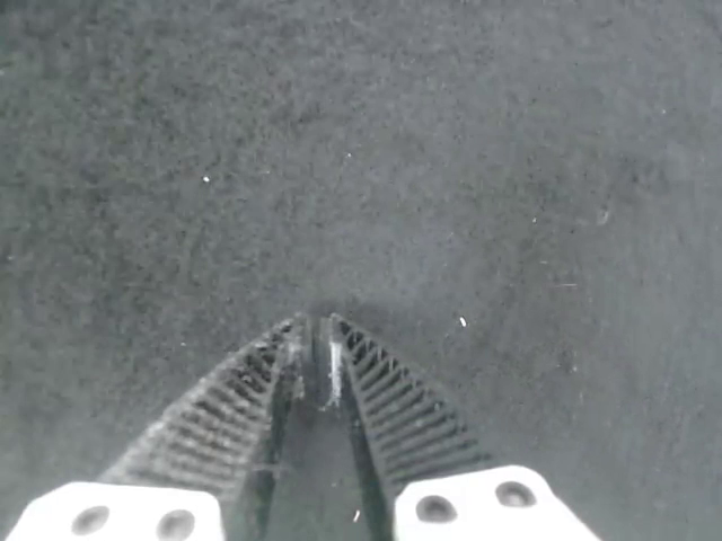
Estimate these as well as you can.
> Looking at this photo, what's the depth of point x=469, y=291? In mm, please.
About 141 millimetres.
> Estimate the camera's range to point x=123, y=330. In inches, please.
4.6 inches, roughly.
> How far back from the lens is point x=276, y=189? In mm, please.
Point x=276, y=189 sits about 127 millimetres away.
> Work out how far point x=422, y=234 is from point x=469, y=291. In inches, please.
It comes to 0.8 inches.
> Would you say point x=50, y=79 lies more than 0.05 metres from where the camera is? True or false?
true
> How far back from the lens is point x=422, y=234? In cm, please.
I'd estimate 13.7 centimetres.
